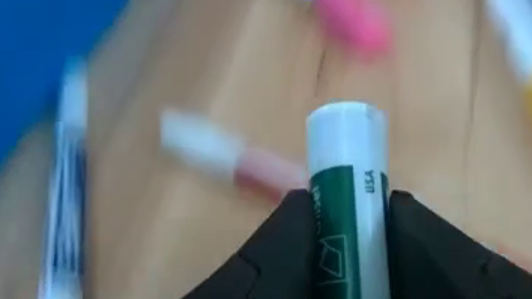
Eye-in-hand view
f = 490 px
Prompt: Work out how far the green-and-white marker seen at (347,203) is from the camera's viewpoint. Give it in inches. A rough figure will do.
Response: 4 in.

